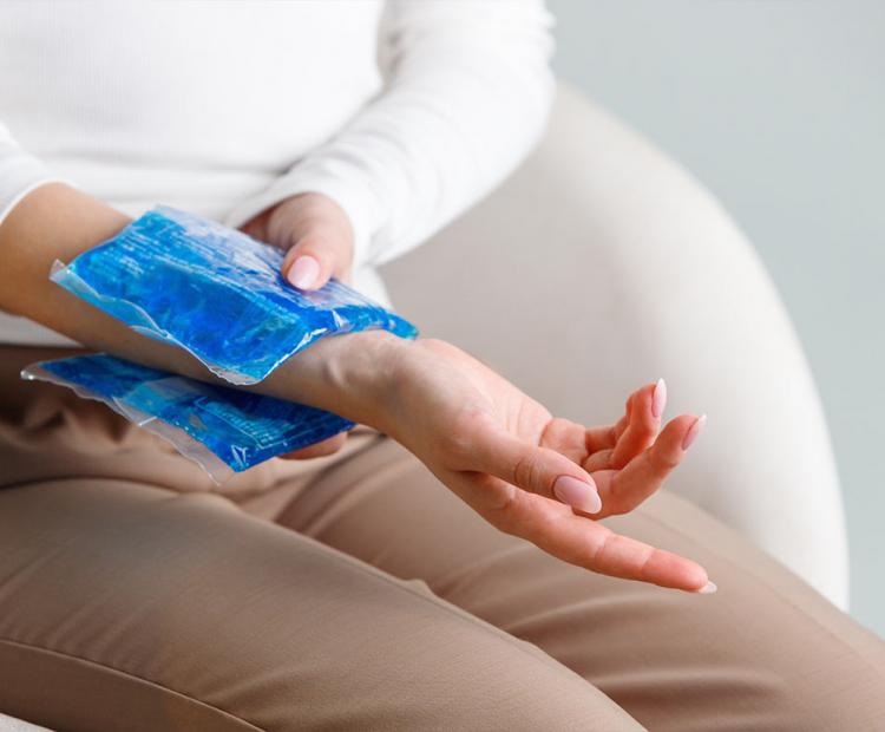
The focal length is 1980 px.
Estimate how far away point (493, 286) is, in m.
1.15
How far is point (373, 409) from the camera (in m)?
0.83
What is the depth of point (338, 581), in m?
0.84
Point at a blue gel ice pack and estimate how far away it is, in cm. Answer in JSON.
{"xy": [214, 295], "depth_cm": 83.0}
